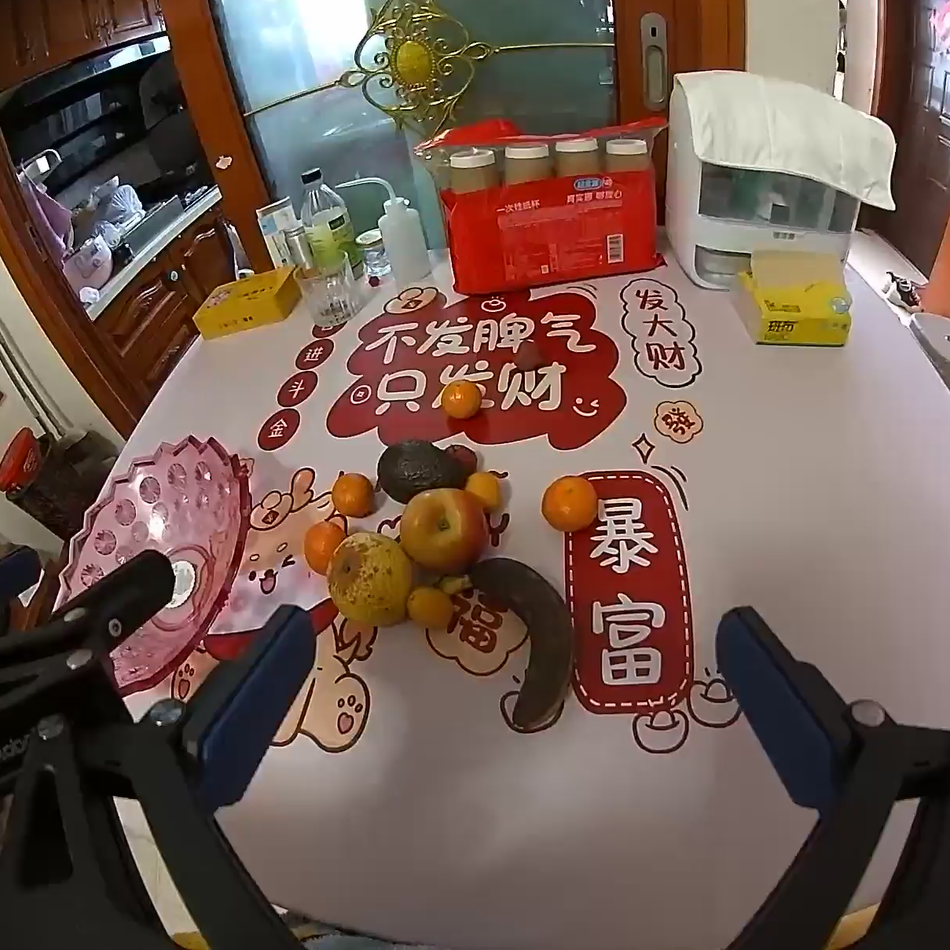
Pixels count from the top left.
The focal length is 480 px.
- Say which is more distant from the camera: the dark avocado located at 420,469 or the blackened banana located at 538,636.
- The dark avocado, by depth.
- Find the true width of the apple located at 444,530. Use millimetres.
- About 67 millimetres across.
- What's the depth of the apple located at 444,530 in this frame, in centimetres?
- That's 35.6 centimetres.
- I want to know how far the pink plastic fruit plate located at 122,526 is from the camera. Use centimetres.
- Estimated at 40.5 centimetres.
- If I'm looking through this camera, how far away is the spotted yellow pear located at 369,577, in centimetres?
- About 32.8 centimetres.
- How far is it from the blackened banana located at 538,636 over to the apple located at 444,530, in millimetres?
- About 105 millimetres, straight-line.
